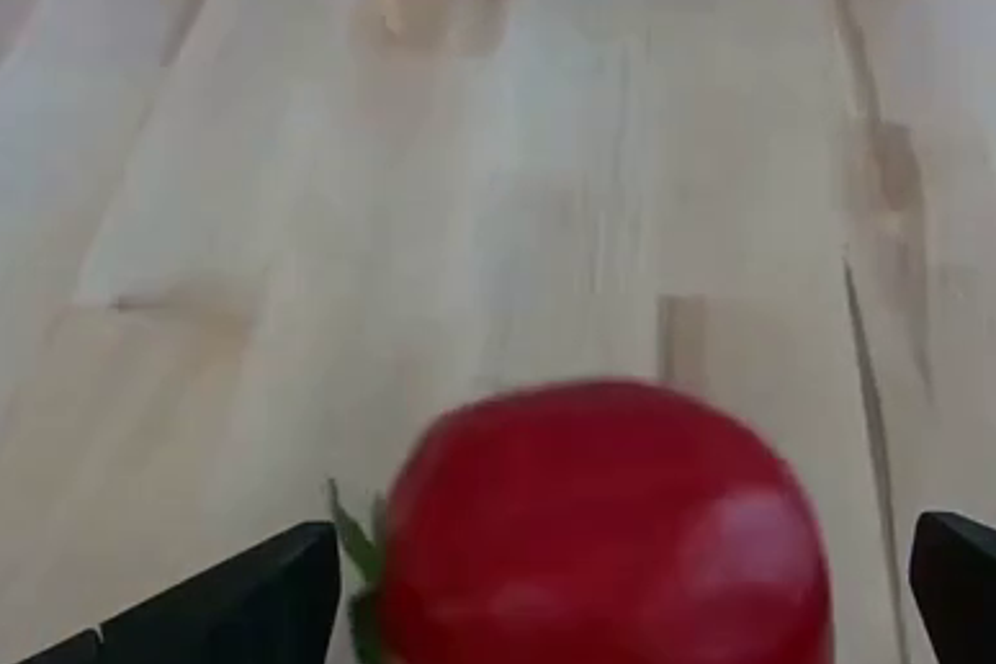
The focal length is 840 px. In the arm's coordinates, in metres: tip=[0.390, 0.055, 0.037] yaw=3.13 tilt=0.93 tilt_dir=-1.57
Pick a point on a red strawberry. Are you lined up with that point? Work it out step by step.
Red strawberry: at (598, 626)
Where the gripper would land, going straight down: (648, 563)
Offset right in the picture ~ -0.007 m
Offset up in the picture ~ -0.014 m
Picture right, in the arm's axes = (cos(yaw), sin(yaw)) = (cos(3.13), sin(3.13)) = (-1.000, 0.012)
Picture up, in the arm's axes = (-sin(yaw), cos(yaw)) = (-0.012, -1.000)
Move = offset right * picture right + offset up * picture up = -0.007 * (-1.000, 0.012) + (-0.014) * (-0.012, -1.000) = (0.007, 0.014) m
Target = tip + move = (0.390, 0.055) + (0.007, 0.014) = (0.397, 0.069) m
Distance to move = sqrt(0.007**2 + 0.014**2) = 0.016 m
Lined up (within 0.02 m)? 0.016 < 0.02, so yes
